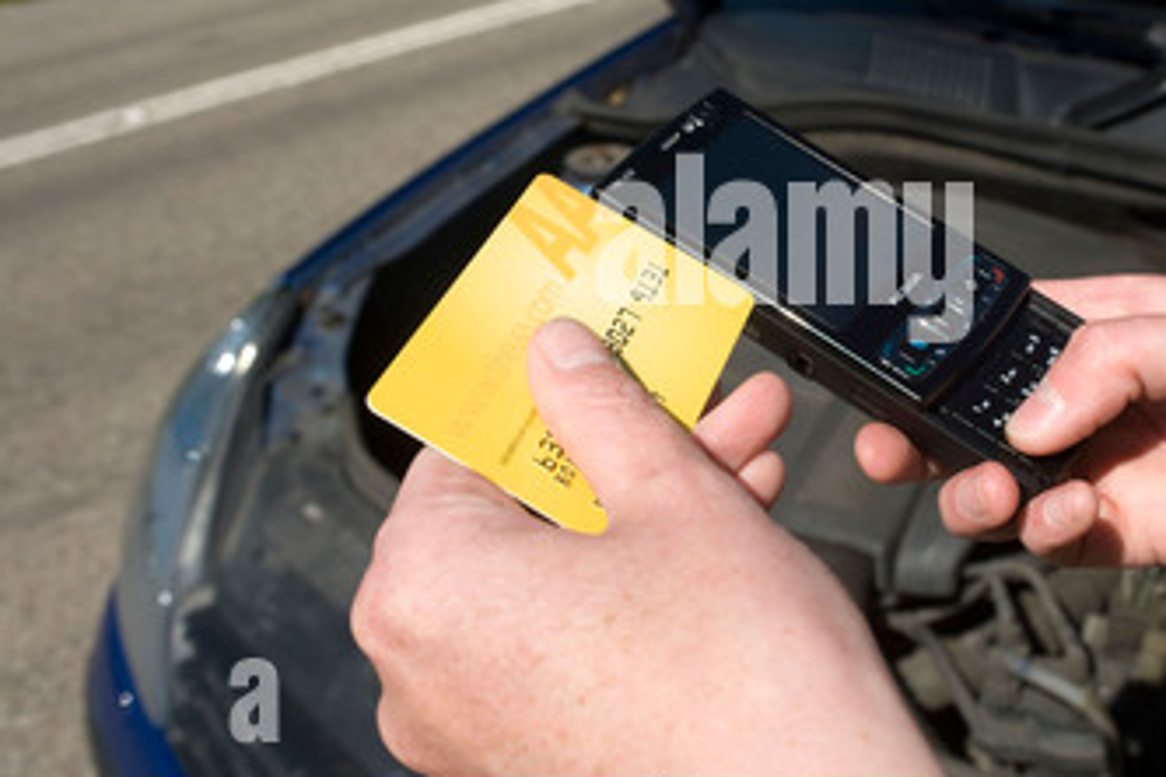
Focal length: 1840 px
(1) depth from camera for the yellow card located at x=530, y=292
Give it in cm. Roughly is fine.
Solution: 40
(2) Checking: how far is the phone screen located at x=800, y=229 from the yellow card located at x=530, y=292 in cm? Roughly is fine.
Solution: 6
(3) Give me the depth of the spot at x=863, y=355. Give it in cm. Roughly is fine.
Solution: 42
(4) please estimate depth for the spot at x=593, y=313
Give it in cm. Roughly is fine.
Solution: 40
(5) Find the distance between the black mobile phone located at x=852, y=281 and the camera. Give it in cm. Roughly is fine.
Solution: 42
